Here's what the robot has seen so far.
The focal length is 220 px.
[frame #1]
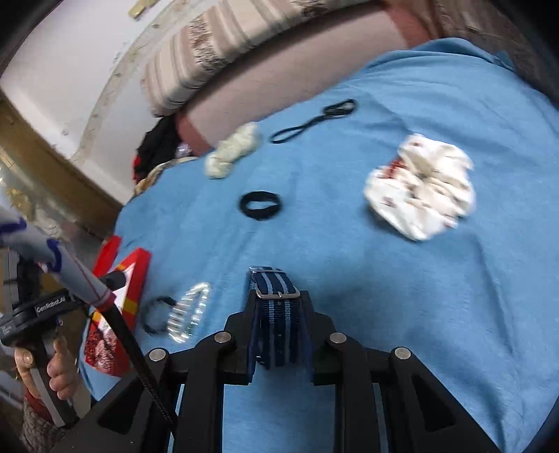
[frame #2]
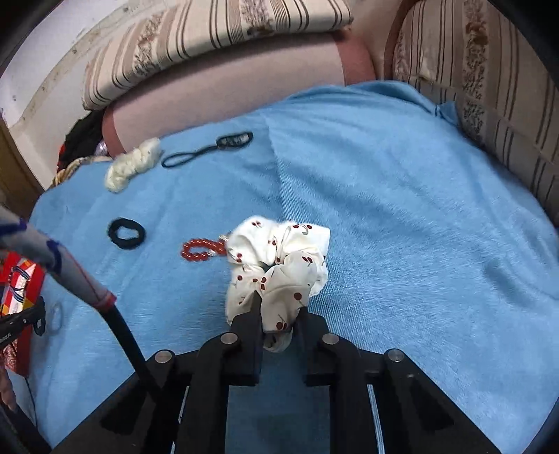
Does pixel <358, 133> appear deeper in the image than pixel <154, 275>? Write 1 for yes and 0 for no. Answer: 1
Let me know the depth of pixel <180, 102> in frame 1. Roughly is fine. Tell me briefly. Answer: It's about 48 cm away.
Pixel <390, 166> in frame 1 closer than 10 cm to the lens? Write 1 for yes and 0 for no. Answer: 0
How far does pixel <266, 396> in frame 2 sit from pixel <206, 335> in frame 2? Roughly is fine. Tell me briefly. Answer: It comes to 6 cm.
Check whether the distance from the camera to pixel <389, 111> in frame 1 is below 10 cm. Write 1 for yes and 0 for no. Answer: 0
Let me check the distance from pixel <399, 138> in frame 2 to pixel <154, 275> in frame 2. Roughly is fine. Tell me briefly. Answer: Straight line: 34 cm.
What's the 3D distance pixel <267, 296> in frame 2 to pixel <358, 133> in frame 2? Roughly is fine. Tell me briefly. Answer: Estimated: 26 cm.
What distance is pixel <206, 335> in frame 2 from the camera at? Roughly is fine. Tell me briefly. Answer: Depth: 14 cm.
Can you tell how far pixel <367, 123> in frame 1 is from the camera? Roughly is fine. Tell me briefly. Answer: 23 cm.
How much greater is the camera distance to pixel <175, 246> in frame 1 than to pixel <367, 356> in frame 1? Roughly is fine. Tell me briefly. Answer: About 28 cm.
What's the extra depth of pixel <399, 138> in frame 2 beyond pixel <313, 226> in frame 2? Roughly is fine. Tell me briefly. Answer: 10 cm.
